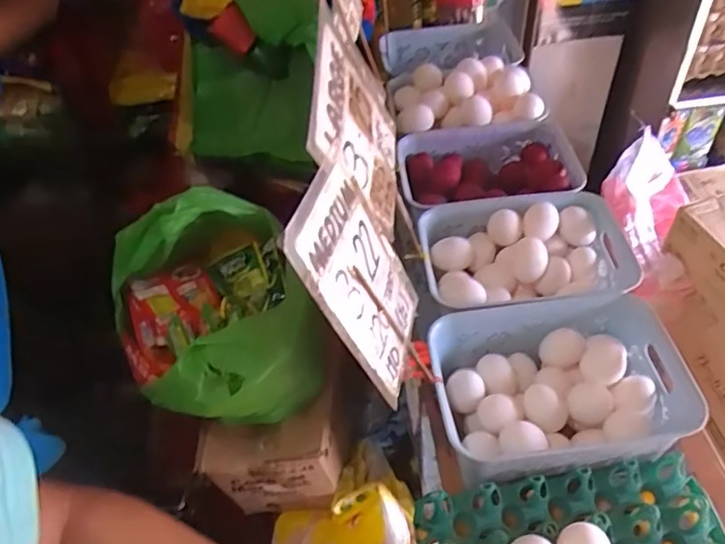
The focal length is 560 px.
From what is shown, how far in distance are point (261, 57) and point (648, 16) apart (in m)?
1.106

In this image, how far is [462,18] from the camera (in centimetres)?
113.0

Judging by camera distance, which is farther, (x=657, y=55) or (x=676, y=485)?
(x=657, y=55)

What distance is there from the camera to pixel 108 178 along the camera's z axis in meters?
1.435

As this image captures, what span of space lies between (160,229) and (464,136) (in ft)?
1.539

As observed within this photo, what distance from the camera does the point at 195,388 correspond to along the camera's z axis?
0.706m

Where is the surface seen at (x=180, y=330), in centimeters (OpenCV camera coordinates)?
(-25.6, 8.4, 81.1)

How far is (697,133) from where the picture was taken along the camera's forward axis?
65.58 inches

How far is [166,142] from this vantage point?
1.405 metres

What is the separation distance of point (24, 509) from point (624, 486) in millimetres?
507

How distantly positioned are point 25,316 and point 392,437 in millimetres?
1015

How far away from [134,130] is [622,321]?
1.218m

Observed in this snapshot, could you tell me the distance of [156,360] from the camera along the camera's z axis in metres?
0.782

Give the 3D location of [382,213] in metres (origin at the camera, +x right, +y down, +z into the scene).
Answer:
(0.020, -0.056, 0.544)

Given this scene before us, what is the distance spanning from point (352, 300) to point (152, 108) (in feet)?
3.590

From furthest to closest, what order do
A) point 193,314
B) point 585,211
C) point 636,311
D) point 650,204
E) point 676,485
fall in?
1. point 650,204
2. point 193,314
3. point 585,211
4. point 636,311
5. point 676,485

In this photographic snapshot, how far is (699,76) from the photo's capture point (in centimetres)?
161.8

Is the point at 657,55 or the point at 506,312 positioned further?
the point at 657,55

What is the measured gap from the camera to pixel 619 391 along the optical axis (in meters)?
0.568

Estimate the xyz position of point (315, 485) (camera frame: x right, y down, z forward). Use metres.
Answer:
(-0.077, 0.357, 0.934)

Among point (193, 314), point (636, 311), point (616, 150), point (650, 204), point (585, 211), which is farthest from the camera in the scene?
point (616, 150)

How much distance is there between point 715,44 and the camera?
155.3cm
